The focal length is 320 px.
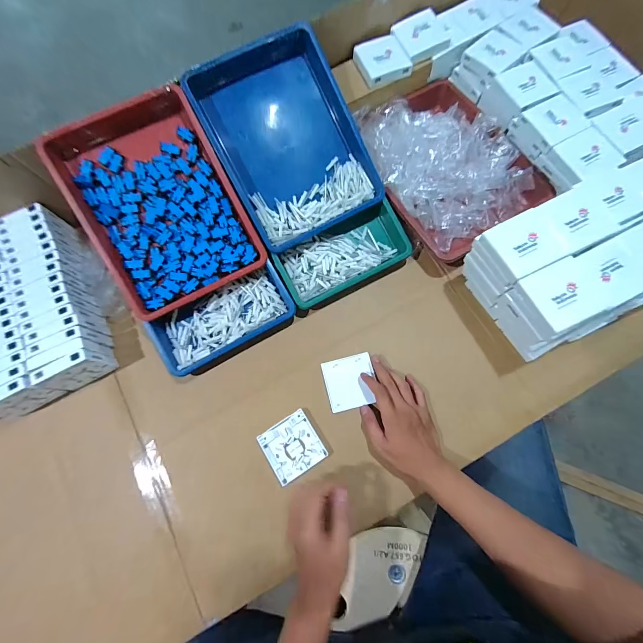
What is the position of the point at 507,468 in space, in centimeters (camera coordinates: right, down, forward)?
(29.4, 23.3, 51.0)

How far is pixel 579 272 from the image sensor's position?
1.459ft

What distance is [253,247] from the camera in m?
0.56

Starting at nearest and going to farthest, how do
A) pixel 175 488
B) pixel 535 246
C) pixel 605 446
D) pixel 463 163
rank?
pixel 535 246 < pixel 175 488 < pixel 463 163 < pixel 605 446

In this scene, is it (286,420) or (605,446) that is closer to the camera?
(286,420)

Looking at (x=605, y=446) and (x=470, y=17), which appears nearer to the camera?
(x=470, y=17)

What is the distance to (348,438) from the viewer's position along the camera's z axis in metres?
0.60

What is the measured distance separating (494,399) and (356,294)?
0.30m

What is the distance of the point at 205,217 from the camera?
549mm

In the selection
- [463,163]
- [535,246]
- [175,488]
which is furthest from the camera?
[463,163]

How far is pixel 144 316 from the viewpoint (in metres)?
0.54

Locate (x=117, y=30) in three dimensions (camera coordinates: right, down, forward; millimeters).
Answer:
(-1208, -1724, 1911)

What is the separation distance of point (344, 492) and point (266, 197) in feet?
1.59

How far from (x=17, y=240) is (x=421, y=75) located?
0.80 m

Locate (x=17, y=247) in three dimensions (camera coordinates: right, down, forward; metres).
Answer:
(-0.527, -0.129, 0.558)

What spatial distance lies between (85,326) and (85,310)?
0.132 ft

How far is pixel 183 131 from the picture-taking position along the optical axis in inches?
21.17

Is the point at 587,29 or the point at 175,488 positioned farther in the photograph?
the point at 587,29

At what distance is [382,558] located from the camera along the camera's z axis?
1.826 ft

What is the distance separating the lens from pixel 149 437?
0.55 metres

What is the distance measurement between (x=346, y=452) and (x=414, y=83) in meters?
0.72

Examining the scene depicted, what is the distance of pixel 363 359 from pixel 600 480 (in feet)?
4.48

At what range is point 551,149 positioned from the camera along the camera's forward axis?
0.54 metres
